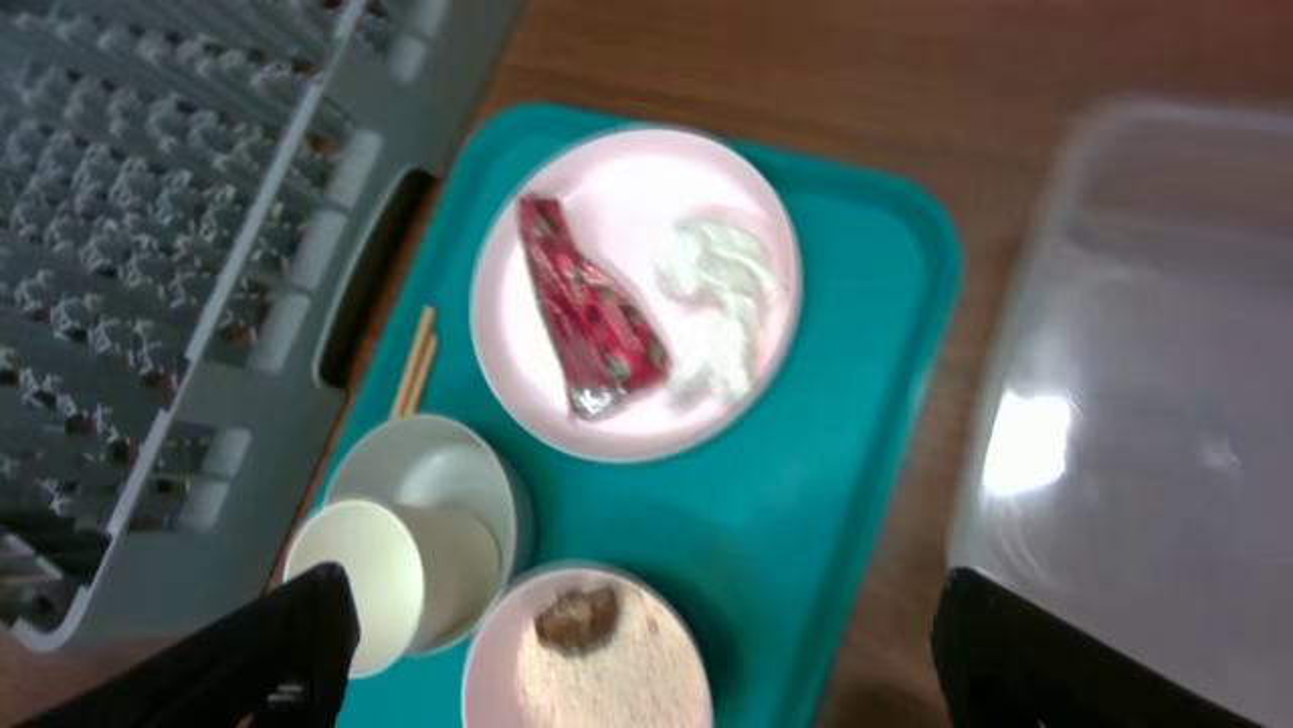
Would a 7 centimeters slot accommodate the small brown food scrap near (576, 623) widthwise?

Yep

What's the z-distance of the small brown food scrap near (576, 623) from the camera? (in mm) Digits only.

322

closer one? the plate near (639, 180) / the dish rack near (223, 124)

plate

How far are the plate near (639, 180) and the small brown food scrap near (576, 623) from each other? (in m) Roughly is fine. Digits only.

0.24

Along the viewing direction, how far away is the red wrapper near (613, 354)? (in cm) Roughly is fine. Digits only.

34

